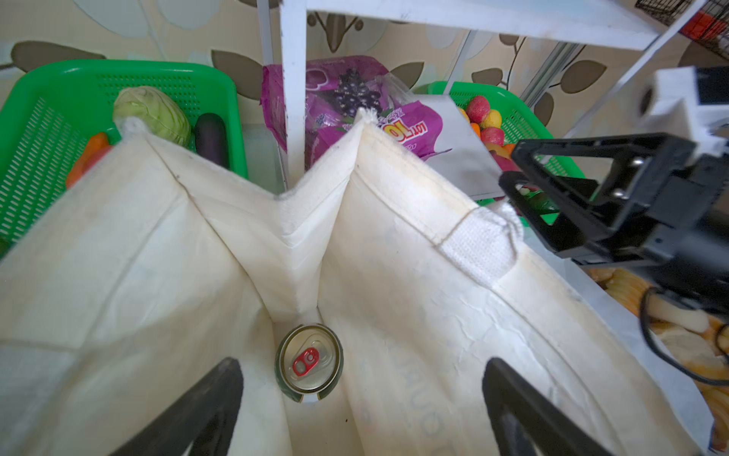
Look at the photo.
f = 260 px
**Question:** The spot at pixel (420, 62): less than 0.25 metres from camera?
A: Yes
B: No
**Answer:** B

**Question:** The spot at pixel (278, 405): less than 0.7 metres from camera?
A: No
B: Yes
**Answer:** B

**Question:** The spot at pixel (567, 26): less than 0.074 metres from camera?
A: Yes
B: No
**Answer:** B

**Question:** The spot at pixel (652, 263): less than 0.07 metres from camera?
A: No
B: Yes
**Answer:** A

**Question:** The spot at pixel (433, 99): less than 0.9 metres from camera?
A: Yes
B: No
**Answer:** A

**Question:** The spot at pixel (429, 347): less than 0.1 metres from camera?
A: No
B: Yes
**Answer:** A

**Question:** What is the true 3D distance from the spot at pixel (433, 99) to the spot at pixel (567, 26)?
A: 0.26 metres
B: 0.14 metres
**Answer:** A

